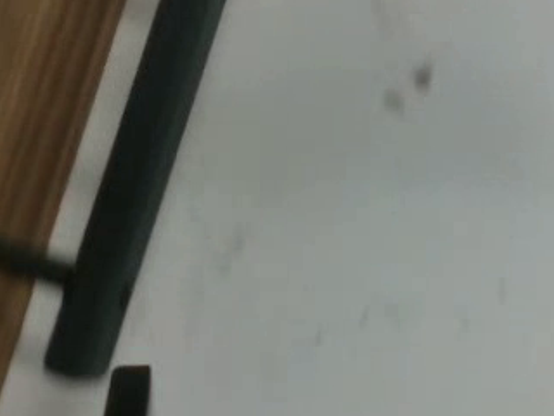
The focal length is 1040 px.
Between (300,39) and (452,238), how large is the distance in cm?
8.6

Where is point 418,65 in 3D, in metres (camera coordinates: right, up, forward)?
(0.047, 0.048, 0.353)

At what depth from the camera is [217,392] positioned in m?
0.350

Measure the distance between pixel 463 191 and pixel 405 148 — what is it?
0.023 metres

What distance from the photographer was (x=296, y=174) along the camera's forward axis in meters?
0.356

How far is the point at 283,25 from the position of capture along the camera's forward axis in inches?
14.34

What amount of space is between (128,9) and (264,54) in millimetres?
57

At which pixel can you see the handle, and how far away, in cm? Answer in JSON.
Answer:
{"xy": [160, 87], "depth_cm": 29.2}

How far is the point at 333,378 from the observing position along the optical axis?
34.3 centimetres

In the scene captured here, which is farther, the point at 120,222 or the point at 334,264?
the point at 334,264

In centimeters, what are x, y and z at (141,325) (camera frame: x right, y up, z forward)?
(-4.7, -4.0, 35.9)

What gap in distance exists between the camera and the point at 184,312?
35.7cm

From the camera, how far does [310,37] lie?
0.362m

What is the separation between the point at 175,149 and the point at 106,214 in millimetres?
28

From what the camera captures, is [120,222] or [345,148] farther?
[345,148]

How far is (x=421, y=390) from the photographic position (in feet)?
1.106

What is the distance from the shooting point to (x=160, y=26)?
29.5cm
